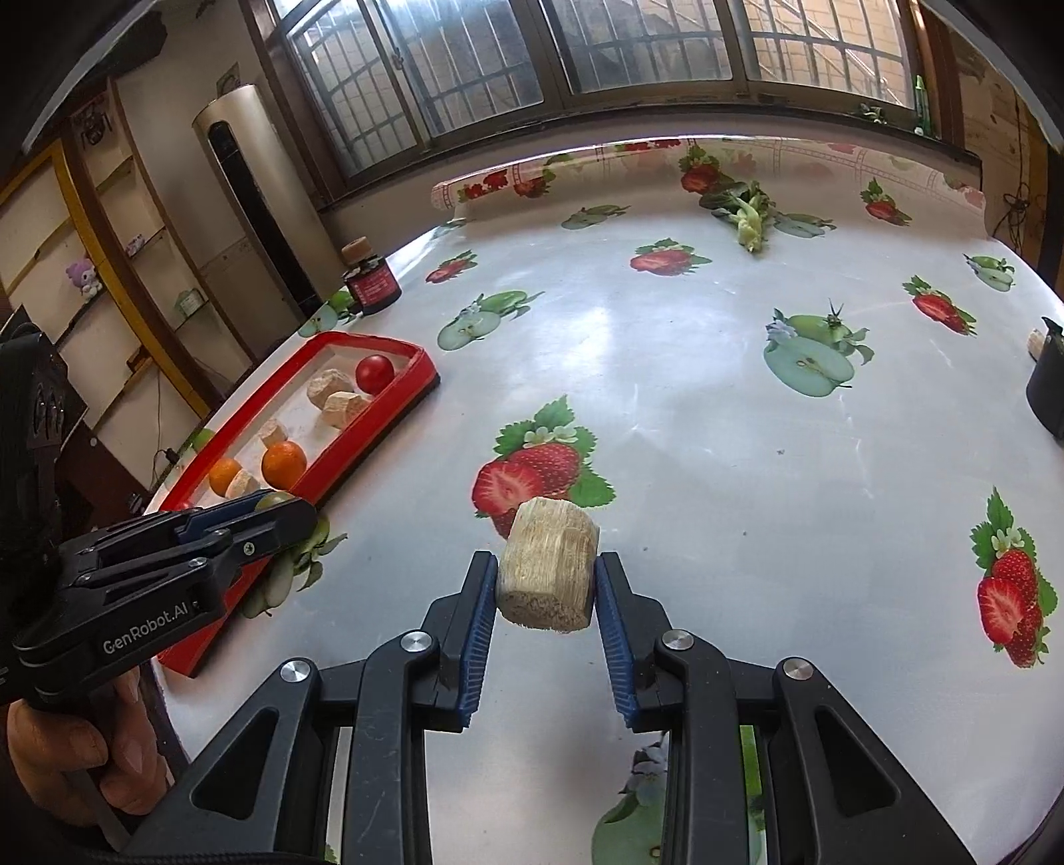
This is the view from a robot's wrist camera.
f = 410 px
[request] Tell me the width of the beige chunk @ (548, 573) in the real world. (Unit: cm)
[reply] The beige chunk @ (548, 573): about 2.8 centimeters.
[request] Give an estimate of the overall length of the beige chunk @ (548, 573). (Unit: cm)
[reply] Around 4.0 centimeters, longest side.
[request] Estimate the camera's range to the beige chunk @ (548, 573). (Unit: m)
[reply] About 0.109 meters.
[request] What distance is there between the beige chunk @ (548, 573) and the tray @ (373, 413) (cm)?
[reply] roughly 18.9 centimeters
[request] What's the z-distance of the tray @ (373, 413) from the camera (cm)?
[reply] Maybe 24.9 centimeters.
